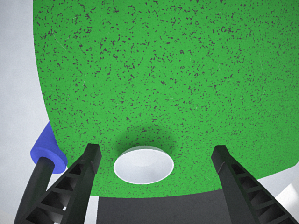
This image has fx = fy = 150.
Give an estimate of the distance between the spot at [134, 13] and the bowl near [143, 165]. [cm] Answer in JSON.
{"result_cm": 27.9}
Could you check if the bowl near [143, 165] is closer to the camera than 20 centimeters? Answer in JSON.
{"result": false}
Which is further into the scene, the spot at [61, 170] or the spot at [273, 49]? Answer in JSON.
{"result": "spot at [61, 170]"}
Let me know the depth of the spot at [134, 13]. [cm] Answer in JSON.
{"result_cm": 16.1}
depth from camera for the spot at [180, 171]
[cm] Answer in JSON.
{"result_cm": 34.1}
